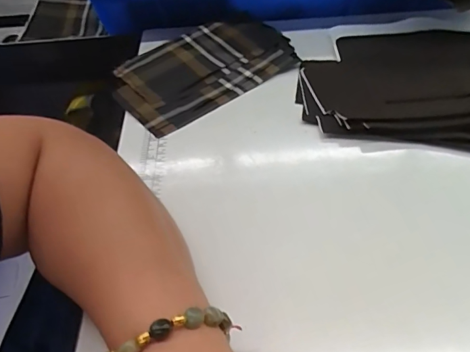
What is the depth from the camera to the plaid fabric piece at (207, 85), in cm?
46.9
